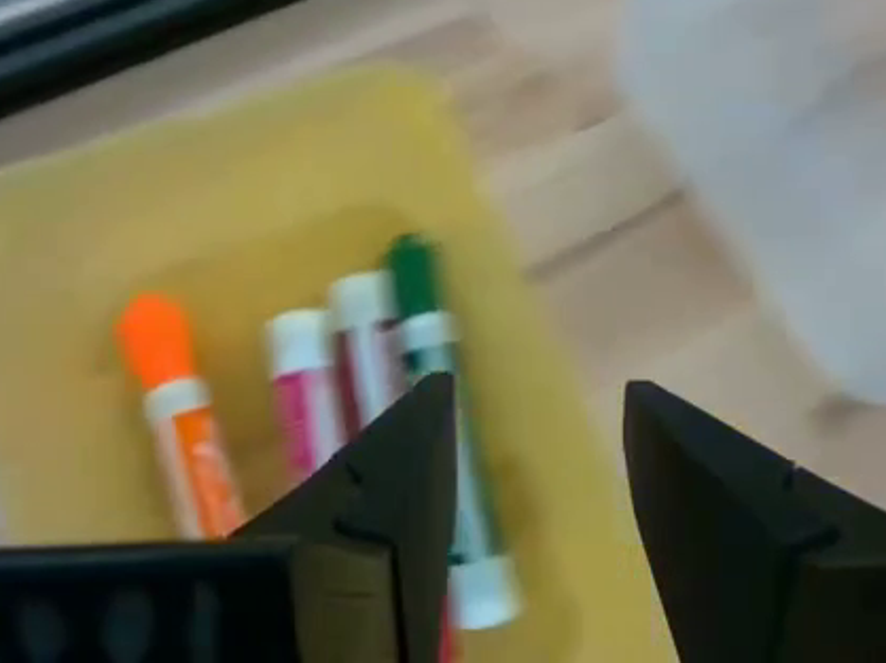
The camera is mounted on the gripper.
### If I poke the yellow bin @ column 223, row 208 on its right side, will it slide toward the centre of the photo?
No

### Which direction, right or left, would the pink marker @ column 299, row 327 need to go to end up on the other side of the orange marker @ column 153, row 327 as seen by the camera?
Left

### Which direction in the picture, left or right, would the pink marker @ column 299, row 327 travel if it were pushed directly toward the gripper?
Right

### Suppose a robot must pull the yellow bin @ column 223, row 208, not push it, so it ends up further off-centre in the image. Which side of the yellow bin @ column 223, row 208 should the gripper hold, right or left?
Left

